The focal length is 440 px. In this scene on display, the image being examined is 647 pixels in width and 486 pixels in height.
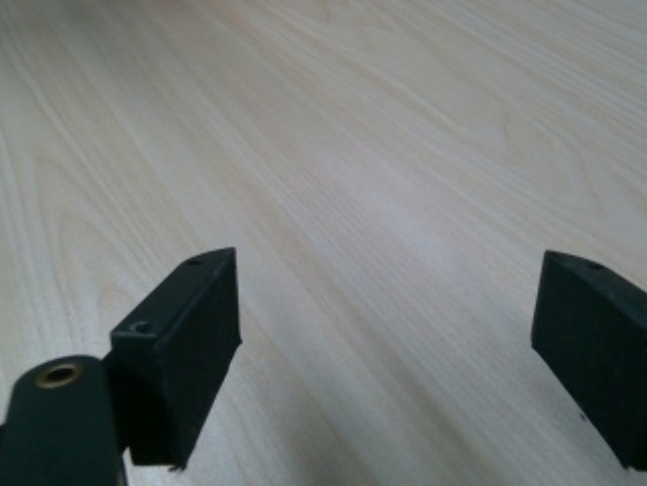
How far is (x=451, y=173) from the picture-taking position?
180 millimetres

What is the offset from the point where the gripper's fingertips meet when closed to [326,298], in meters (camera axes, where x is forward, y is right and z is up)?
(0.038, -0.013, -0.012)

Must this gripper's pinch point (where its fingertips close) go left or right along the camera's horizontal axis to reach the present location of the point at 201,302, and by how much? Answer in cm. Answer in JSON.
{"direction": "left", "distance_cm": 3.5}

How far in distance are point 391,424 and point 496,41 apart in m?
0.209

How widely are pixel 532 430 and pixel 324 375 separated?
0.062 m

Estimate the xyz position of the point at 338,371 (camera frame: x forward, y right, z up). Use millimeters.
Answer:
(135, 5, -39)

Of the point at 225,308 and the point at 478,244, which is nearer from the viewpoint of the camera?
the point at 225,308

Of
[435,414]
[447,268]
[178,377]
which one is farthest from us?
[447,268]

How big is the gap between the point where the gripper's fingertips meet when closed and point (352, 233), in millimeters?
54

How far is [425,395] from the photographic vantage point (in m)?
0.129

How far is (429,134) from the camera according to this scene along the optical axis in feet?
0.637

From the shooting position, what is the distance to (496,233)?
16.1cm

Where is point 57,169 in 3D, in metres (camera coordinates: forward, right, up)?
(0.193, -0.114, 0.032)

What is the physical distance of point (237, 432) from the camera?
126mm

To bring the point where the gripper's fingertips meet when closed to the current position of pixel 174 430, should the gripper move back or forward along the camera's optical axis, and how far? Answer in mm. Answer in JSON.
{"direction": "back", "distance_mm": 42}

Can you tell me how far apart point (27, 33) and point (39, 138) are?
10.1cm

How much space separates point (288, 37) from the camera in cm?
24.5

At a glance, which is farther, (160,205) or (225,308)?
(160,205)

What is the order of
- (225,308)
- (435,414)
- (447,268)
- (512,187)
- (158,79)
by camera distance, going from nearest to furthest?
(225,308) < (435,414) < (447,268) < (512,187) < (158,79)

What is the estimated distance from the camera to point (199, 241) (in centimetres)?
16.6

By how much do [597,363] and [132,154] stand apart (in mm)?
188

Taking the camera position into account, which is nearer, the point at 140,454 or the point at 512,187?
the point at 140,454

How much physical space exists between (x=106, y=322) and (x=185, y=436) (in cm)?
9.1

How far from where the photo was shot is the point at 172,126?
0.674ft

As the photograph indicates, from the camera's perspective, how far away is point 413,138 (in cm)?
19.3

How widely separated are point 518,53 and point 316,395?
204 millimetres

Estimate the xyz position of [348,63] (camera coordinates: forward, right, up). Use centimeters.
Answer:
(22.8, 1.3, 9.3)
